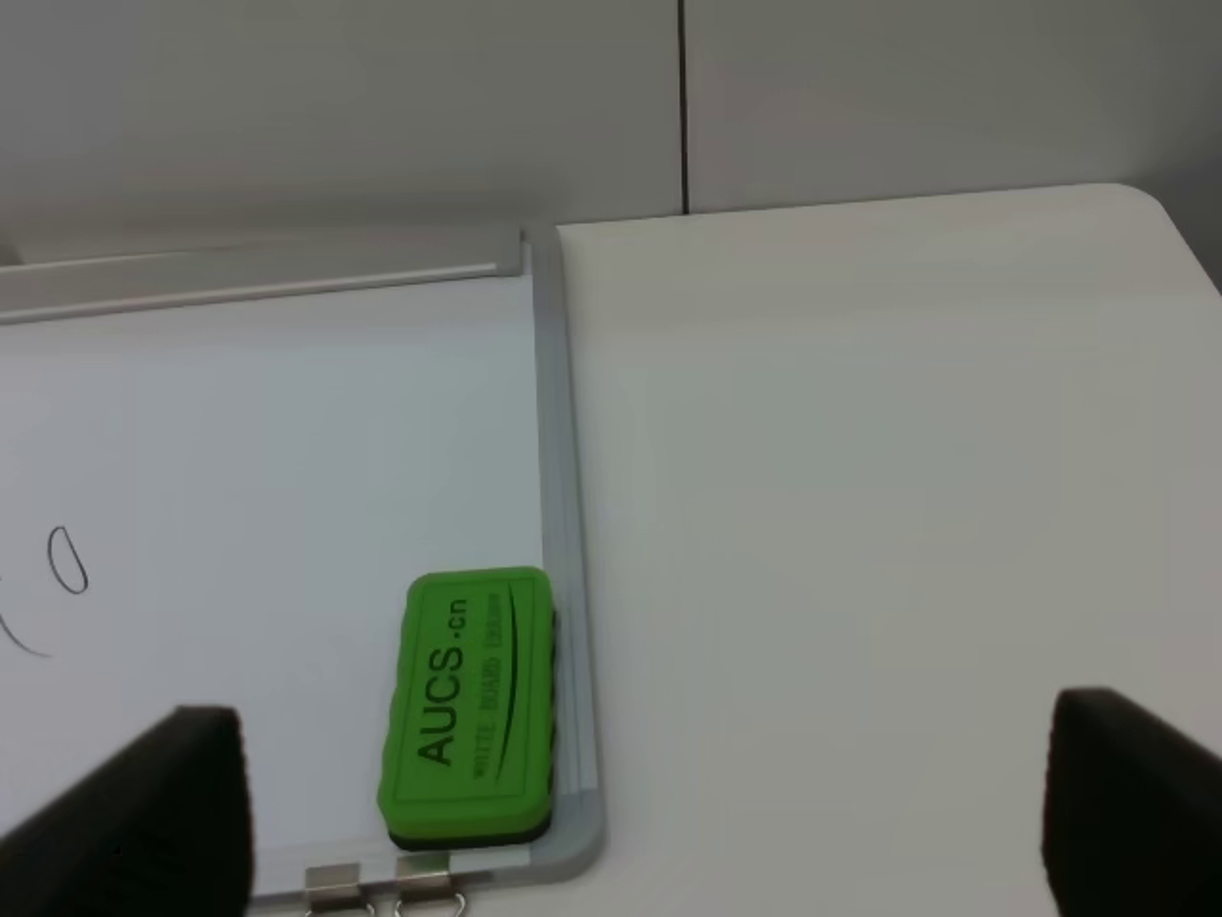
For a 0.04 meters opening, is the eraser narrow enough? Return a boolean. false
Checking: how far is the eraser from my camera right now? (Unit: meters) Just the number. 0.416
